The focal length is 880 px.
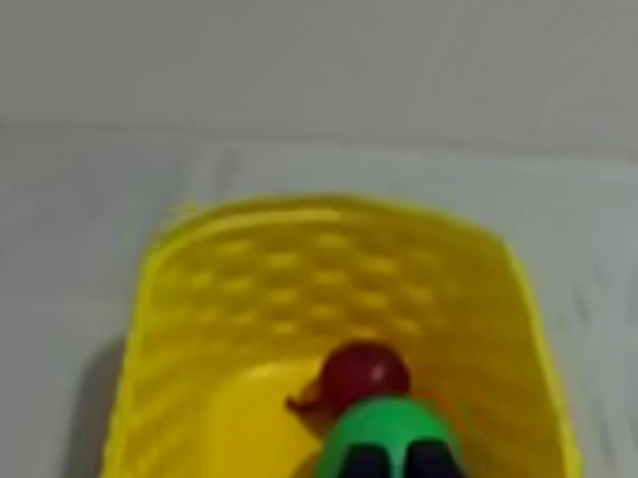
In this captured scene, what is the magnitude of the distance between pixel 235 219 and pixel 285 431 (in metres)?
0.12

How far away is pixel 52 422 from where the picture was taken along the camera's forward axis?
0.46 metres

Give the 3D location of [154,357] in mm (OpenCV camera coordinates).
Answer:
(-76, 54, 396)

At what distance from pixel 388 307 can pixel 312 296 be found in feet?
0.14

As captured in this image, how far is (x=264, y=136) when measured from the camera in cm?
70.2

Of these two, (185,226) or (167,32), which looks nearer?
(185,226)

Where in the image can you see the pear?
(382, 429)

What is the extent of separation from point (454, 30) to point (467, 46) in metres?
0.02

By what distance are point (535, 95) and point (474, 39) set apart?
0.227 ft

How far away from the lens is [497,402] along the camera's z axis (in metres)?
0.41

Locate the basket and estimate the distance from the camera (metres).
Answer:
(316,222), 0.450 metres

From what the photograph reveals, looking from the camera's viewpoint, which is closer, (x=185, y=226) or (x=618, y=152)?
(x=185, y=226)

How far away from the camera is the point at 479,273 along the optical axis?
0.43 meters

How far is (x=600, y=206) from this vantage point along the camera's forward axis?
636 mm

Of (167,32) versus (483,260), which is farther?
(167,32)

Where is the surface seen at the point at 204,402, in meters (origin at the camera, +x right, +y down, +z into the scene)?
(-0.061, 0.086, 0.456)

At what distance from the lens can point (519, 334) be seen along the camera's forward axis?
392 mm

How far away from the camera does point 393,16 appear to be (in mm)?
638

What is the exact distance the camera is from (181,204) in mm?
631

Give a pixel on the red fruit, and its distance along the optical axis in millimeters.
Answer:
(359, 373), 442 millimeters
